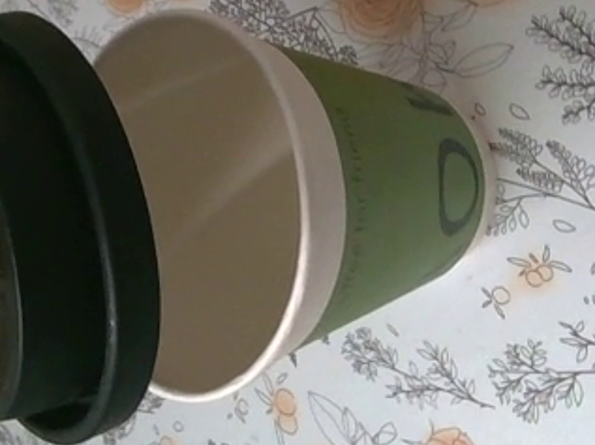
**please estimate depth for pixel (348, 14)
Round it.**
approx. 26 cm

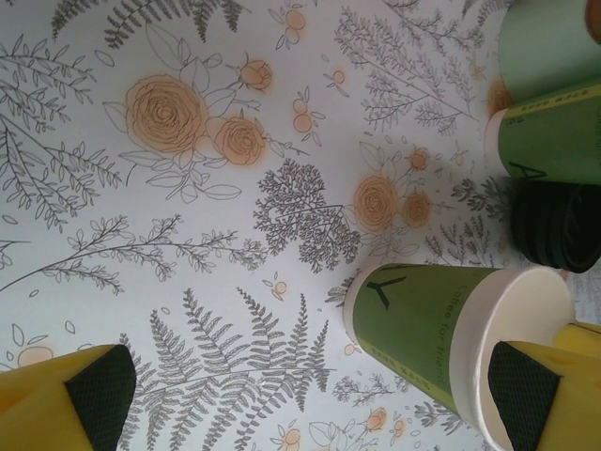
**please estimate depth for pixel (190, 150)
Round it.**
approx. 19 cm

